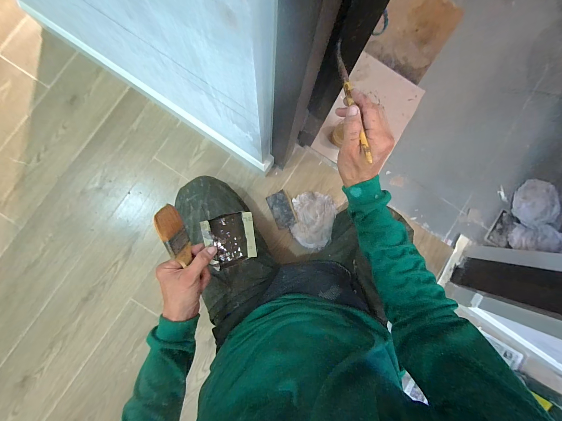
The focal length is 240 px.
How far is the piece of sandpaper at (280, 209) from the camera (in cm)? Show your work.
Edges: (274, 193), (289, 228)
Physical size ~ 12.7 cm
Size in pixels = sqrt((289 - 274)**2 + (228 - 193)**2) = 38 px
Distance = focal length * physical size / size in pixels = 240 * 12.7 / 38 = 80.2 cm
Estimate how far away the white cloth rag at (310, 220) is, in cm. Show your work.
Edges: (314, 191), (314, 250)
Physical size ~ 19.4 cm
Size in pixels = 250 - 191 = 59 px
Distance = focal length * physical size / size in pixels = 240 * 19.4 / 59 = 78.9 cm
